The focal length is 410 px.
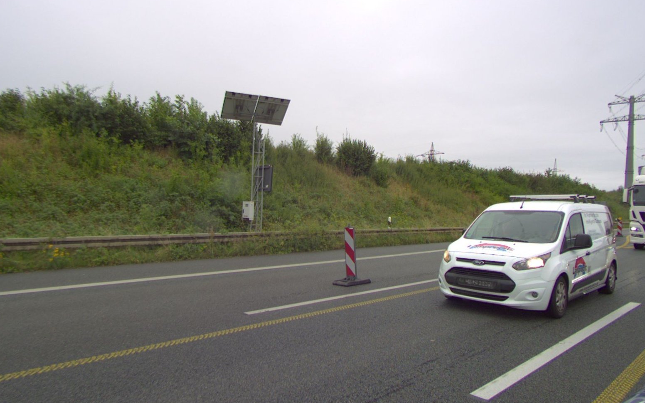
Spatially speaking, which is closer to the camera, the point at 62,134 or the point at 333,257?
the point at 333,257

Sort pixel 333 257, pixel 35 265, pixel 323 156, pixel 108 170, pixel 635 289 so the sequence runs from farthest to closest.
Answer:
pixel 323 156 > pixel 108 170 > pixel 333 257 > pixel 35 265 > pixel 635 289

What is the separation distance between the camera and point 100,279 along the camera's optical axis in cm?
842

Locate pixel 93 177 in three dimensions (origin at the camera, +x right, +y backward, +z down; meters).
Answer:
(-9.97, -17.31, -1.03)

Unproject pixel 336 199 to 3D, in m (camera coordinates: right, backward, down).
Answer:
(0.84, -26.93, -0.12)

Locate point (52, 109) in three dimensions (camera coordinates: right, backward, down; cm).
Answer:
(-1294, -1898, -425)

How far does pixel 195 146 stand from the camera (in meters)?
23.4

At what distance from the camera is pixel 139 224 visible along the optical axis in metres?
15.0

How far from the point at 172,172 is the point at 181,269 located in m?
9.32

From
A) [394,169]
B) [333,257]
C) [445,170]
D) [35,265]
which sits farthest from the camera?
[445,170]

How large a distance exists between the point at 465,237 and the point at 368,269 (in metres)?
4.01

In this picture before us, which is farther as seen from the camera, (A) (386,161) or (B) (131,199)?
(A) (386,161)

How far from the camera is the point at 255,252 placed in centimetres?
1429

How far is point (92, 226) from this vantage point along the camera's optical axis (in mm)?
14038

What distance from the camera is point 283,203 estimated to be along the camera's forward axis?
2236 centimetres

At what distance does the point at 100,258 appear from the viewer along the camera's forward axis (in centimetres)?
1075

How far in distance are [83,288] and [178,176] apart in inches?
442

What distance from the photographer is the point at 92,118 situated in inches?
756

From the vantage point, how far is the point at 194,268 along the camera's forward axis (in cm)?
1044

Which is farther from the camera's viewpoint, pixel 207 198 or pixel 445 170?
pixel 445 170

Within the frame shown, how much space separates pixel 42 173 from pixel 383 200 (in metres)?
20.5

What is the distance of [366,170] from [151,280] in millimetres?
28063

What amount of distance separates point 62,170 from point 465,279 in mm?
16405
